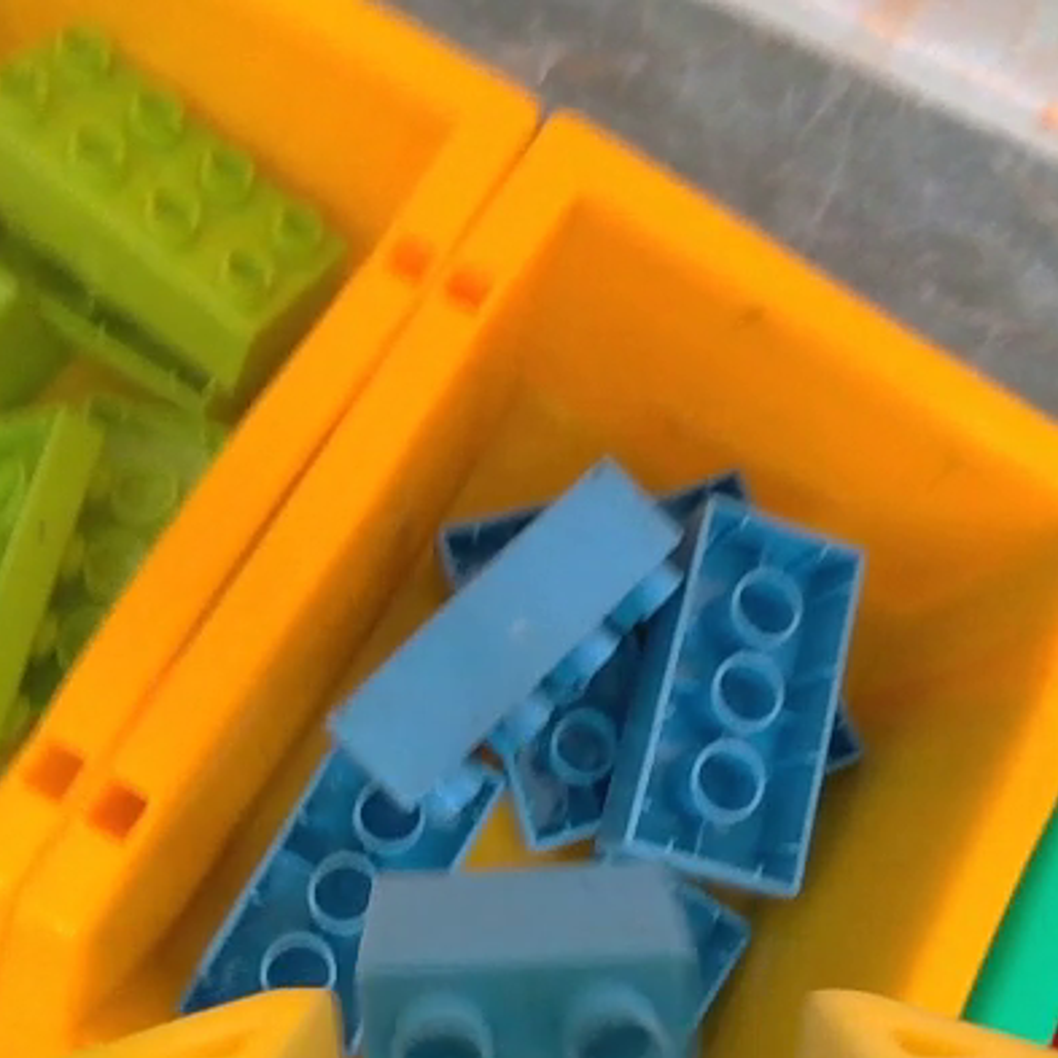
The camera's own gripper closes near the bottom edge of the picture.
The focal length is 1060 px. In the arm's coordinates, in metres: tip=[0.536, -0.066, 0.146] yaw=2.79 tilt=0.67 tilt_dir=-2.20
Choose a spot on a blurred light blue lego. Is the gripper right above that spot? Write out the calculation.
Blurred light blue lego: at (531, 1037)
Spot straight below the gripper: (566, 1039)
Gap right in the picture ≈ -0.003 m
Gap up in the picture ≈ -0.001 m
Picture right, in the arm's axes = (cos(yaw), sin(yaw)) = (cos(2.79), sin(2.79)) = (-0.939, 0.344)
Picture up, in the arm's axes = (-sin(yaw), cos(yaw)) = (-0.344, -0.939)
Move = gap right · picture right + gap up · picture up = -0.003 · (-0.939, 0.344) + (-0.001) · (-0.344, -0.939) = (0.003, 0.000) m
Target = tip + move = (0.536, -0.066) + (0.003, 0.000) = (0.539, -0.066) m
Length of the move = √(0.003² + 0.000²) = 0.003 m
Lined up (within 0.02 m)? 0.003 < 0.02, so yes
